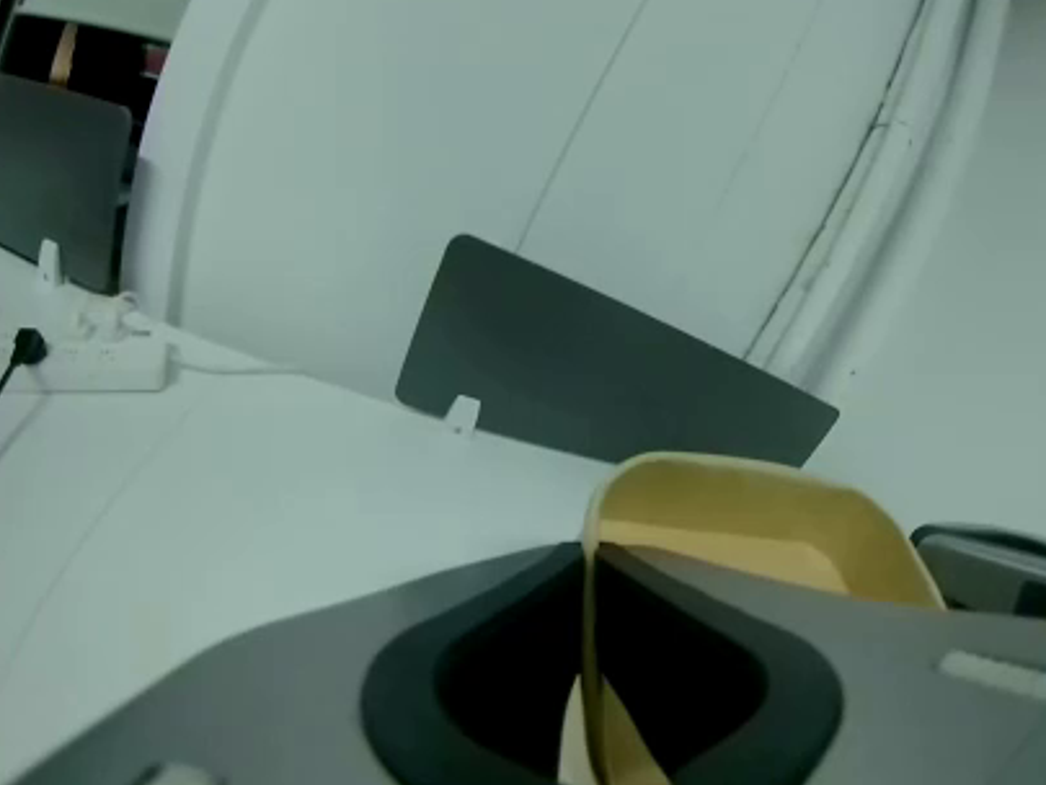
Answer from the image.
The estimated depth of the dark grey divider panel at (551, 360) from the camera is 0.507 m.
